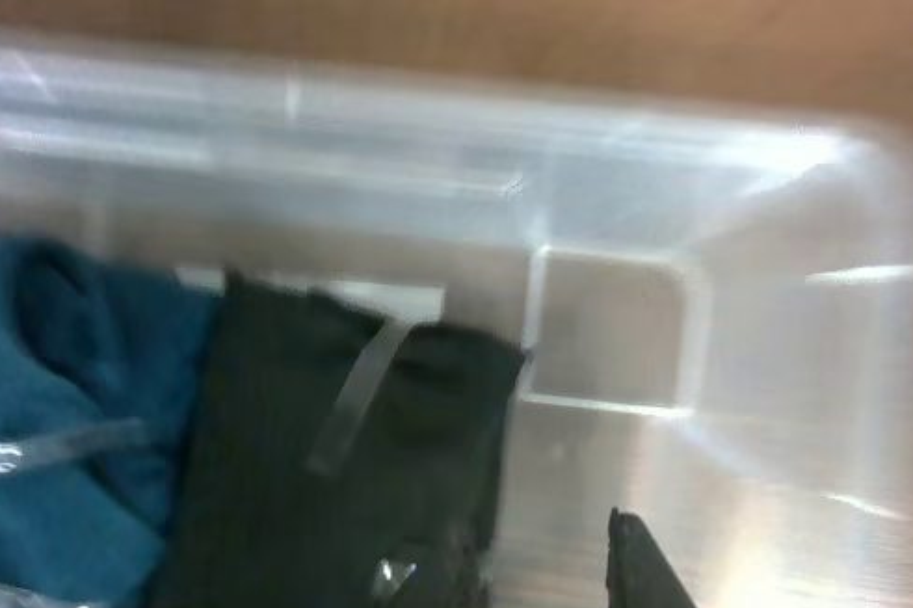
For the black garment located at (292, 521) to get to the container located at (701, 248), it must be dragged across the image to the right.
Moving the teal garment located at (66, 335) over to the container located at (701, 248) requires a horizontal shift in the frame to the right.
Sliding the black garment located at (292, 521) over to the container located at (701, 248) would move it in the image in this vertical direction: up.
